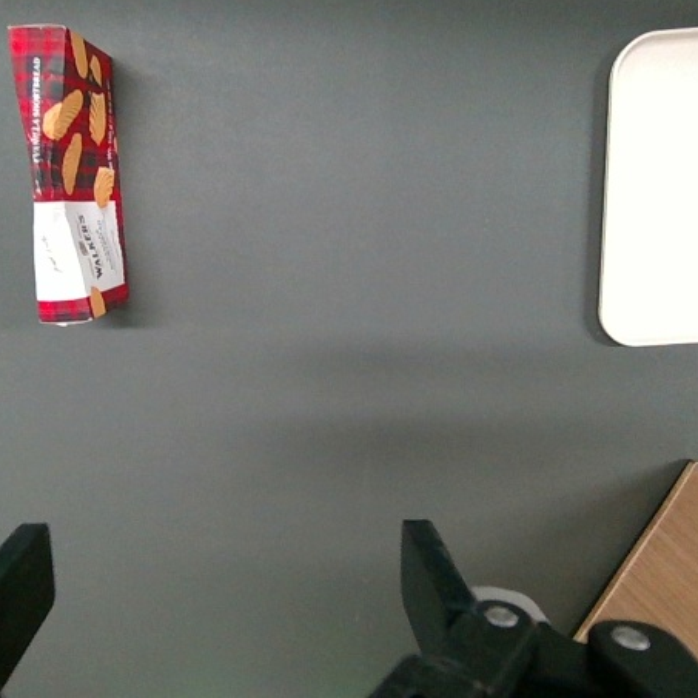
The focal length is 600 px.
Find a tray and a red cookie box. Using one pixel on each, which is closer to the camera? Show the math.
Tray: pixel (686, 184), depth ≈ 51.2 cm
Red cookie box: pixel (73, 174), depth ≈ 45.9 cm
Compare the depths: 45.9 < 51.2
Closer to the camera: red cookie box
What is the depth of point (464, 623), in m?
0.103
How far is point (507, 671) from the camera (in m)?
0.089
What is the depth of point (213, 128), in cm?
51.7
